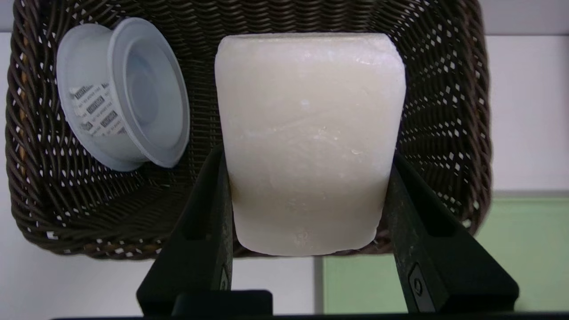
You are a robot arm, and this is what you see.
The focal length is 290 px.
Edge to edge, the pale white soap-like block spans 6.5 cm.
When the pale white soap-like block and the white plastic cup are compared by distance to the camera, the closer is the pale white soap-like block.
